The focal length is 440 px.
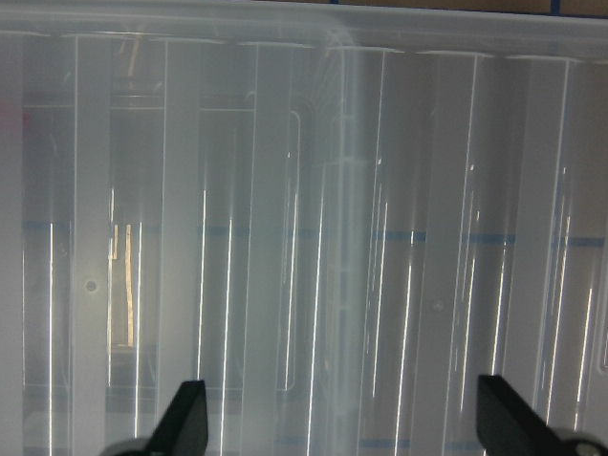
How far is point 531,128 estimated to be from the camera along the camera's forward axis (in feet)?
1.557

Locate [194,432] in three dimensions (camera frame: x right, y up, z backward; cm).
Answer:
(-3.2, -6.0, -13.1)

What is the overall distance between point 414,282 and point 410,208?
3.23 inches

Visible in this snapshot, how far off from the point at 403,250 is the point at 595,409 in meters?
0.290

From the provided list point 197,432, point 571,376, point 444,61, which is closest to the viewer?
point 197,432

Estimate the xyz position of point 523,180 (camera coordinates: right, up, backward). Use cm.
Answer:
(24.0, 5.2, -48.0)

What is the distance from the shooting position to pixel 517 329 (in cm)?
49.4

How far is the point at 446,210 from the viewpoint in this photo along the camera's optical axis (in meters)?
0.482

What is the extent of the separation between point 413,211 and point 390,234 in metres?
0.035

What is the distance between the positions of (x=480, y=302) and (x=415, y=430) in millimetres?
164

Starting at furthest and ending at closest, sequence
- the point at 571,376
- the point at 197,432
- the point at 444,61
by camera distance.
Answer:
the point at 571,376 > the point at 444,61 > the point at 197,432

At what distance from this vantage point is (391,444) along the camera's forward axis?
505 mm

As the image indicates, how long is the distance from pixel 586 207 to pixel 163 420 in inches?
20.01

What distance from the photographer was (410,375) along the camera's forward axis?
1.634 feet

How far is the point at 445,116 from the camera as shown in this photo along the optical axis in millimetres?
474

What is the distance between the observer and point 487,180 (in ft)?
1.574

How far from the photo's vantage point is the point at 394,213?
0.483 metres

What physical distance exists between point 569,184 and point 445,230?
14.6 centimetres

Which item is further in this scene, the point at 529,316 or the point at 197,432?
the point at 529,316

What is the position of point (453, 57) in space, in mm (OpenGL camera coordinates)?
(160, 182, -467)

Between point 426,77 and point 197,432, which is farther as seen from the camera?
point 426,77

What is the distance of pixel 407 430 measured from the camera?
1.652 ft

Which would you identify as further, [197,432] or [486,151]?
[486,151]
